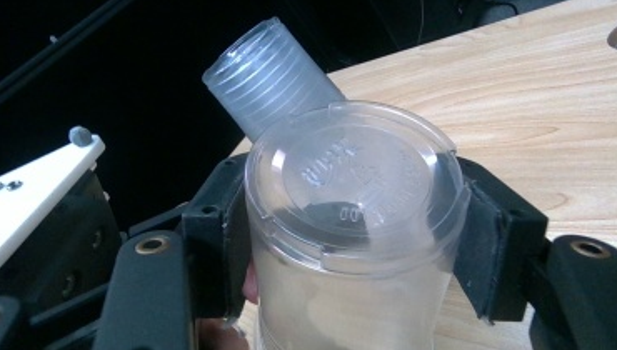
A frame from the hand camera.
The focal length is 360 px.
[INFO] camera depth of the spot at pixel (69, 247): 0.126 meters
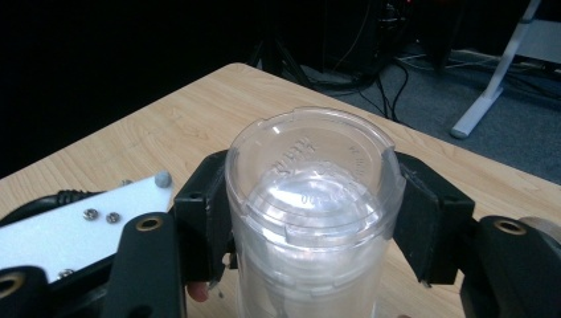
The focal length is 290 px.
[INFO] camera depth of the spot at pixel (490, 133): 1.279 meters
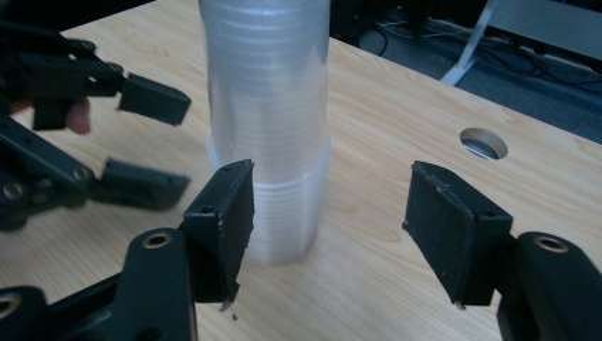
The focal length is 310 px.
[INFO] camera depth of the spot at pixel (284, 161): 0.151 meters
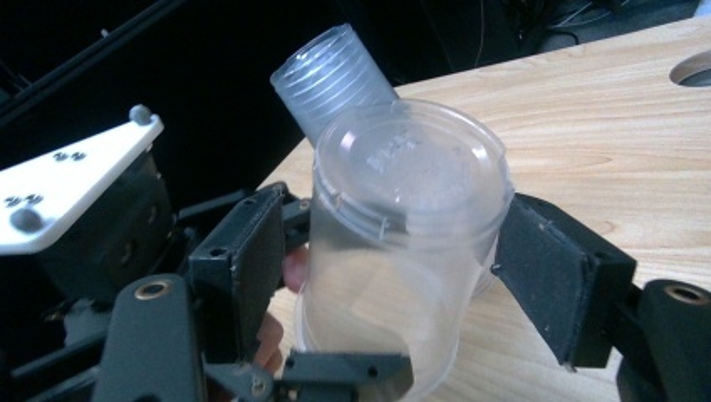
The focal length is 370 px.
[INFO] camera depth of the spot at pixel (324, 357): 0.094 meters
